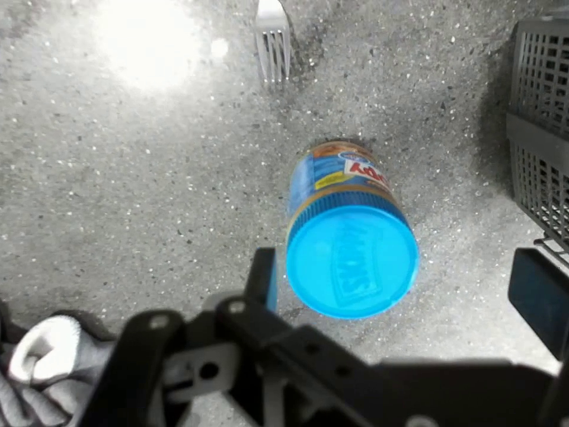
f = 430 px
Query: I'd like the distance from the camera to the lid seen at (352, 260). Reply in plain English.
Result: Looks like 22.5 cm.
Query: I'd like the distance from the camera to the spot at (360, 54). Reply in plain English.
Result: Looks like 30.3 cm.
Query: I'd like the distance from the camera to the spot at (53, 101). Reply in plain English.
Result: Looks like 32.6 cm.
Query: I'd like the distance from the camera to the spot at (400, 114). Reply in plain English.
Result: Looks like 31.9 cm.
Query: I'd like the distance from the camera to the spot at (411, 110). Reply in plain English.
Result: Looks like 31.7 cm.
Query: I'd like the distance from the camera to the spot at (320, 193). Reply in plain English.
Result: Looks like 24.1 cm.
Query: What depth does the camera see the spot at (66, 259) at? Reply in plain English.
Result: The depth is 38.1 cm.
Query: Compute the norm of the vector from the spot at (400, 114) to the spot at (66, 259). Reply in plain English.
Result: Best guess: 29.9 cm.
